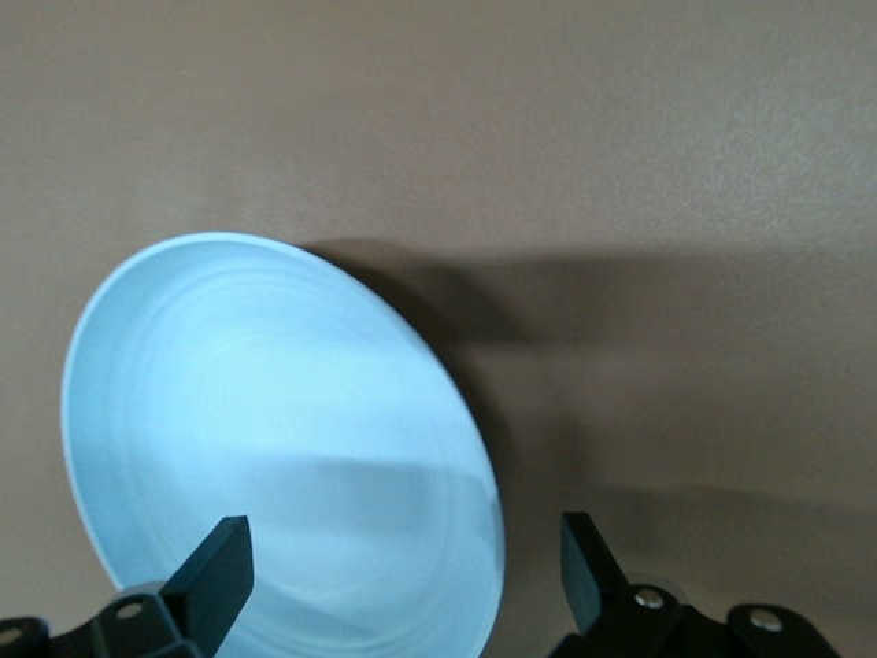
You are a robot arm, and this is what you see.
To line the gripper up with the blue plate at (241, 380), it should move 0.07m to the left and 0.03m up.
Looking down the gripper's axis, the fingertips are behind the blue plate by 0.06m.
